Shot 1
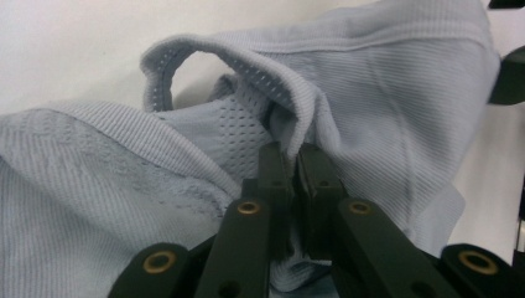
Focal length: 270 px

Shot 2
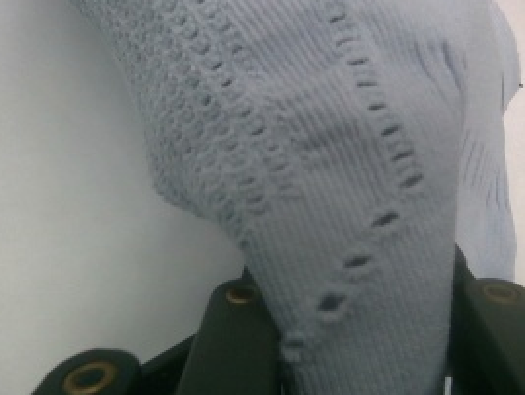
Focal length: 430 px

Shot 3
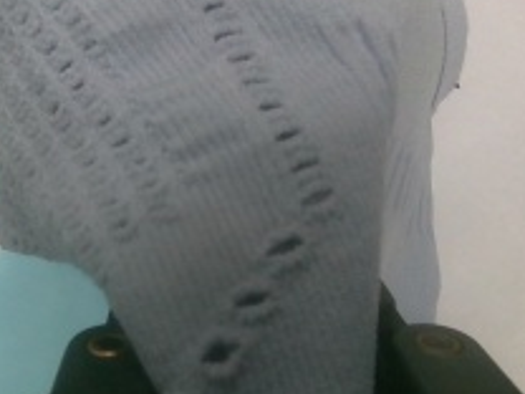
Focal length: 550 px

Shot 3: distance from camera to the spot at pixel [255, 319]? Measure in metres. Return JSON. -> {"answer_m": 0.068}
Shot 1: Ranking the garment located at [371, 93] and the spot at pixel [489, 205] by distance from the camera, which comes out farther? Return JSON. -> {"answer": "spot at pixel [489, 205]"}
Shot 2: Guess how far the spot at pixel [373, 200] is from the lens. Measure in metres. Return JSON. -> {"answer_m": 0.068}
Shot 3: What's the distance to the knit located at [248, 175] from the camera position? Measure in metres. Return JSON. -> {"answer_m": 0.069}
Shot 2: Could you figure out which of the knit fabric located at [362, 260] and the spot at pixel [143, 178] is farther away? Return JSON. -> {"answer": "spot at pixel [143, 178]"}
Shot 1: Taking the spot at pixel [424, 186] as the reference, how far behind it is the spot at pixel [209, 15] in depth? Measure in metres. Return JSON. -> {"answer_m": 0.097}
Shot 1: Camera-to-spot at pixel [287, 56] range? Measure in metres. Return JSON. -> {"answer_m": 0.106}
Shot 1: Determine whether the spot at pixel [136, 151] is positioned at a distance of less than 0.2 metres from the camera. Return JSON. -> {"answer": true}
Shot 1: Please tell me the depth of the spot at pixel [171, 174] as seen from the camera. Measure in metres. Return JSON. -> {"answer_m": 0.099}
